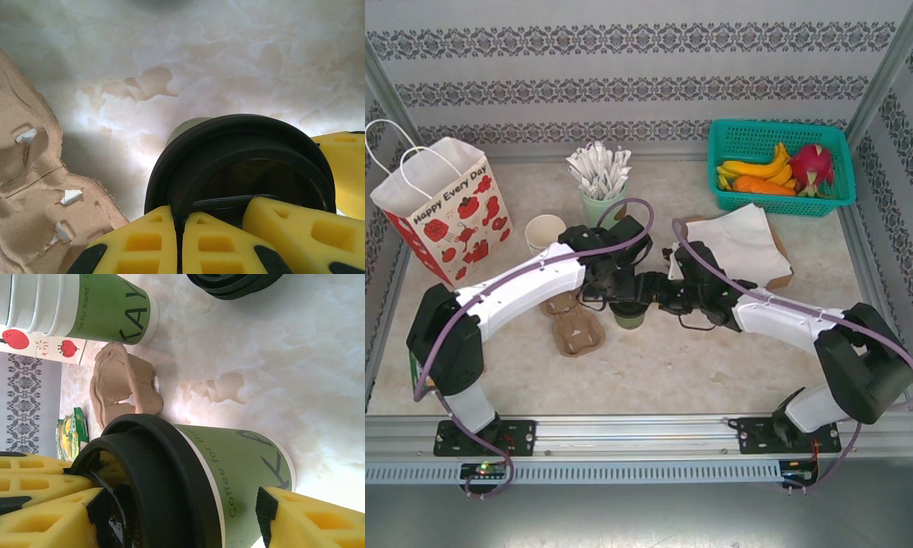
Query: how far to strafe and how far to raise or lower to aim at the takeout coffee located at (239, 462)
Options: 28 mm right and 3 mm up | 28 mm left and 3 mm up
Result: 28 mm right and 3 mm up
